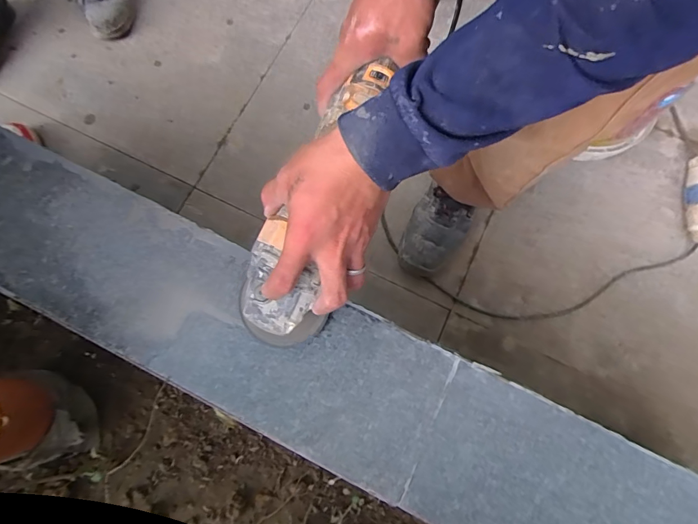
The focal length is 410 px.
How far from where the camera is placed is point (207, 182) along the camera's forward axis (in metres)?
0.861

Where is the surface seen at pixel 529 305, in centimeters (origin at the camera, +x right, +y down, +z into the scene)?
(36.0, 8.7, 84.5)

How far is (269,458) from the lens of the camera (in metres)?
0.469

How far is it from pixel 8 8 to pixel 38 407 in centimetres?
101.0

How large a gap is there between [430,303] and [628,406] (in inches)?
16.02

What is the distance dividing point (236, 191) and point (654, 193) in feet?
2.958

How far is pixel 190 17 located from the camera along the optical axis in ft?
3.139

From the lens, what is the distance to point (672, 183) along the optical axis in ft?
3.064

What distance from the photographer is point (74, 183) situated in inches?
16.70

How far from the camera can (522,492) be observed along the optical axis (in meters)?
0.387

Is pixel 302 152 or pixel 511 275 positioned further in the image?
pixel 511 275

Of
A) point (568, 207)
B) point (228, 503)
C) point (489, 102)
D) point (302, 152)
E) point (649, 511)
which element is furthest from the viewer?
point (568, 207)

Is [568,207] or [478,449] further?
[568,207]

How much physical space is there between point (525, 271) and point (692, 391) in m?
0.374

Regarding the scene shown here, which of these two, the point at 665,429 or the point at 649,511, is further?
the point at 665,429

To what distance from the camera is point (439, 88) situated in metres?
0.258

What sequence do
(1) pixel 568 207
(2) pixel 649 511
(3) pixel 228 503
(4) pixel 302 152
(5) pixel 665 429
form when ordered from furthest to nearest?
(1) pixel 568 207 → (5) pixel 665 429 → (3) pixel 228 503 → (2) pixel 649 511 → (4) pixel 302 152

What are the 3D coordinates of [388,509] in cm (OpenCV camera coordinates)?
(4.3, 27.7, 46.1)

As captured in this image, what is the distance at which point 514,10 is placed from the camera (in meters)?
0.241

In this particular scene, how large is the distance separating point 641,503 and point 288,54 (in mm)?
993

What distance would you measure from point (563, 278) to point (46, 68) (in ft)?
4.051

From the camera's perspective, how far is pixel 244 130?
0.904 m

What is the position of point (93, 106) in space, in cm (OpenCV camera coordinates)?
(-58.6, -35.5, 89.5)
